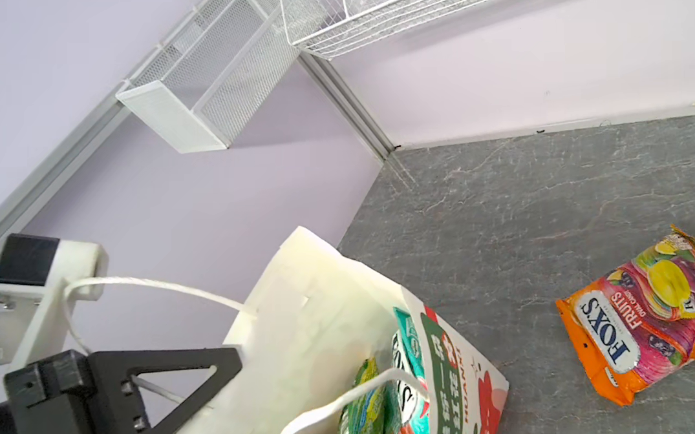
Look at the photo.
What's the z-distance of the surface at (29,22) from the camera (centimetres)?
I'd estimate 64.9 centimetres.
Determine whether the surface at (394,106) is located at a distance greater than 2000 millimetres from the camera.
no
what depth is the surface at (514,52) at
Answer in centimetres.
Looks like 61.9 centimetres.
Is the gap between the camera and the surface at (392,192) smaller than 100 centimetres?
yes
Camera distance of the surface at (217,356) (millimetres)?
Depth: 314 millimetres.
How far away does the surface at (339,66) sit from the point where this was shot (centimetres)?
The depth is 87.4 centimetres.
